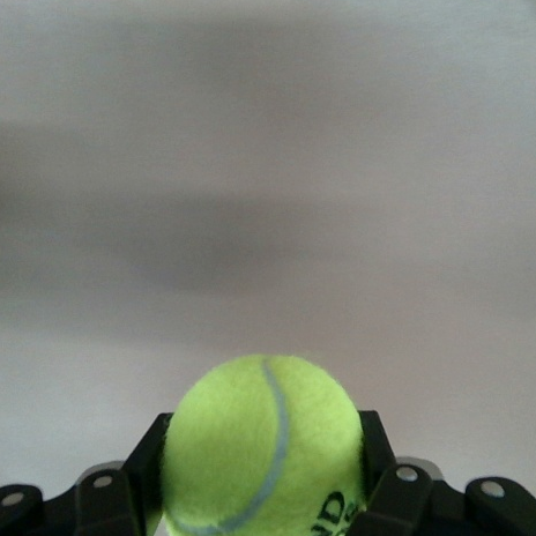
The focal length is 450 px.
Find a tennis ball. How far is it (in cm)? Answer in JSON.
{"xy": [262, 454], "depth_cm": 11.2}
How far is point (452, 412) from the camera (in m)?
0.368
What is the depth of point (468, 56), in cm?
24.3
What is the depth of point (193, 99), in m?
0.274
